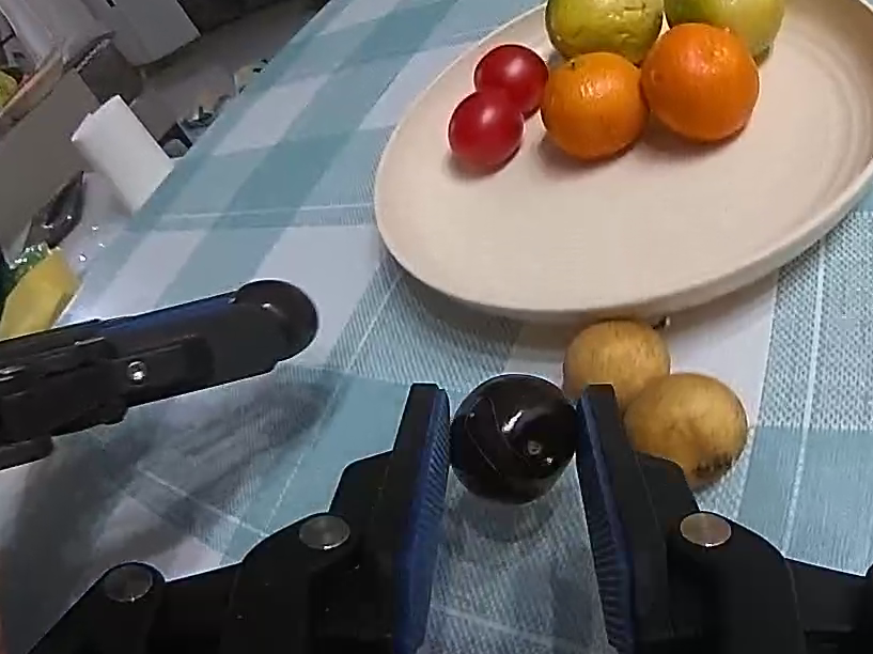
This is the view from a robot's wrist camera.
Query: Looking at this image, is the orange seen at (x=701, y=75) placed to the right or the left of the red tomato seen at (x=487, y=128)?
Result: right
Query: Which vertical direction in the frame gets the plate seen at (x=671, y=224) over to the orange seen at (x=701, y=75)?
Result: up
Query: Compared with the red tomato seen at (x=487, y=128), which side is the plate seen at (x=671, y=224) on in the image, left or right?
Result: right
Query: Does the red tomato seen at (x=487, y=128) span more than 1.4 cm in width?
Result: yes
